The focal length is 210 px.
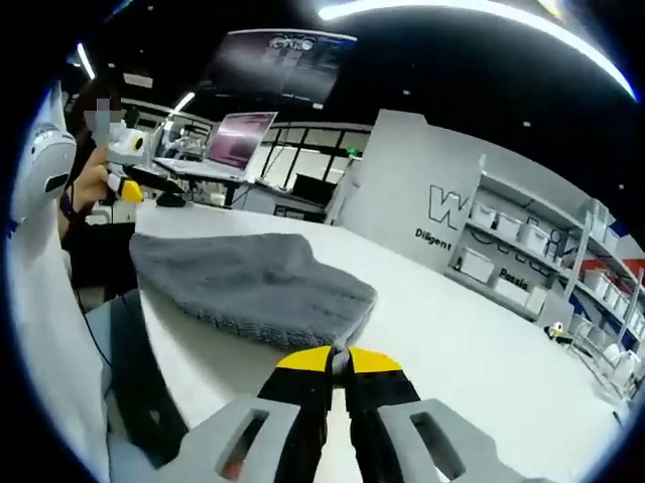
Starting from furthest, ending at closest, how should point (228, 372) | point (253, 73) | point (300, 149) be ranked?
point (300, 149) → point (253, 73) → point (228, 372)

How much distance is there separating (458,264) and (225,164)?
244.9 centimetres

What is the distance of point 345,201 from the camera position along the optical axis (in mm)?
3075

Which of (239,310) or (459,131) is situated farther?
(459,131)

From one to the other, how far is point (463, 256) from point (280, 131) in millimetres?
5380

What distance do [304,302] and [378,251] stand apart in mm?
813

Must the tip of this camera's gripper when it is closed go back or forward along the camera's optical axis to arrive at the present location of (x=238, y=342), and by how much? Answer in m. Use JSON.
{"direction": "forward", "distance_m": 0.055}

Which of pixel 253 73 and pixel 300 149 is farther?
pixel 300 149

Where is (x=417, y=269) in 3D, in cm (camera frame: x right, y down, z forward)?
(40.7, 9.3, 96.1)

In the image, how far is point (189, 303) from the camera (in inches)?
7.27

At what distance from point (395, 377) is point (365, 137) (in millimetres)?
4484

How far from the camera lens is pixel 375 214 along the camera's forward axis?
2.999m

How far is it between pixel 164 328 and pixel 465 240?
290.2cm

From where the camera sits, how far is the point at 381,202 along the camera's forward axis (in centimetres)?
295.4

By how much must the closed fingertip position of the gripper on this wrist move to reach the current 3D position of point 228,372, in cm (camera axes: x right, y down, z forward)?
(-9.9, 4.8, 1.5)

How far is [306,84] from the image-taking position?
551 millimetres

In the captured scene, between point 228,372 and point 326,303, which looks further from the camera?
point 326,303

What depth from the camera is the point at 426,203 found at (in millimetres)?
2647

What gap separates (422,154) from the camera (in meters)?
2.642

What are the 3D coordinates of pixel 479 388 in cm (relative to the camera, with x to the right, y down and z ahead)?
(21.1, 20.0, 20.2)

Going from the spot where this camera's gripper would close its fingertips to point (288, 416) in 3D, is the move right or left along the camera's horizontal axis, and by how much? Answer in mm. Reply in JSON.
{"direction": "left", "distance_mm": 25}

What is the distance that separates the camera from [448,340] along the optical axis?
1.101 ft

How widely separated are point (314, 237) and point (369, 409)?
742 mm

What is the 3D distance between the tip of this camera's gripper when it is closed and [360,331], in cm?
17.2

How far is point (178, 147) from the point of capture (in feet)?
10.832

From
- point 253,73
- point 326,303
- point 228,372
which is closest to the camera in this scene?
point 228,372

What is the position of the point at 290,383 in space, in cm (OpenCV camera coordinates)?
(-1.6, 5.3, 7.1)
